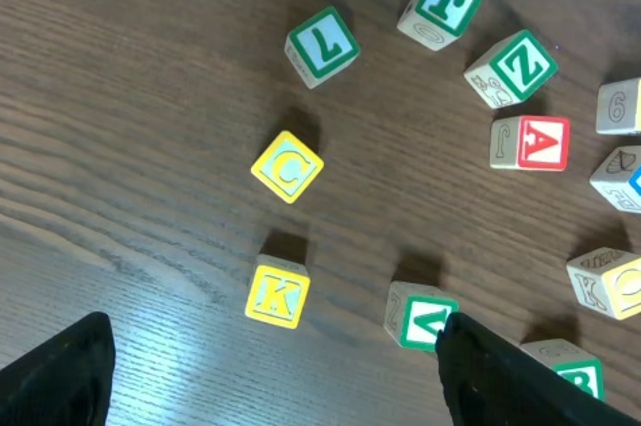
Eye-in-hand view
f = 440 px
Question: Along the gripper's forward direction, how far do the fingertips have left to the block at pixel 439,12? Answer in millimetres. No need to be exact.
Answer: 186 mm forward.

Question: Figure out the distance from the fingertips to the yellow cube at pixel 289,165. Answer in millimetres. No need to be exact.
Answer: About 151 mm straight-line.

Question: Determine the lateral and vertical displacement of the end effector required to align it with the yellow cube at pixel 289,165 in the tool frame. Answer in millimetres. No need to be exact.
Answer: To line the gripper up with the yellow cube at pixel 289,165 in its own frame, it should move 9 mm to the right and 24 mm down.

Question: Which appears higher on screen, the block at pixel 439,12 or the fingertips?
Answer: In the photo, the block at pixel 439,12 appears higher than the fingertips.

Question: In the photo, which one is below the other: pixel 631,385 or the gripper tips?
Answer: In the photo, pixel 631,385 is below the gripper tips.

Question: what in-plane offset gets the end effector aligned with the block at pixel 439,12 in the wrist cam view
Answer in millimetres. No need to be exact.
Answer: Adjust 91 mm to the right and 51 mm up.

